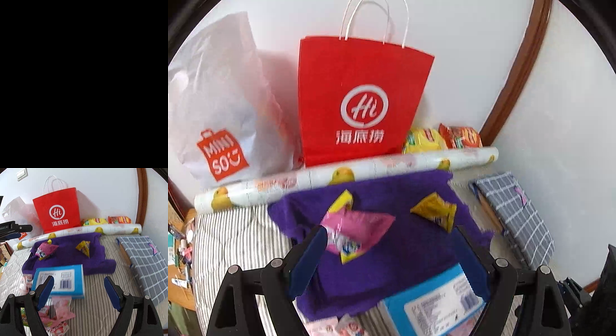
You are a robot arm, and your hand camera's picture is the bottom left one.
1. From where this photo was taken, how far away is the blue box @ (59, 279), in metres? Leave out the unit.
0.198
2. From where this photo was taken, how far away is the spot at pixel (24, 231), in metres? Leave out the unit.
0.145
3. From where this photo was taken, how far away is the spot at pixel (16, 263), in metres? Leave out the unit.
0.336
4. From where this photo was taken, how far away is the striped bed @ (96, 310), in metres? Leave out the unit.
0.177
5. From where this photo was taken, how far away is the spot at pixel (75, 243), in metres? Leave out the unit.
0.391
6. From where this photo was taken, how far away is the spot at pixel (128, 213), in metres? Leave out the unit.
0.492
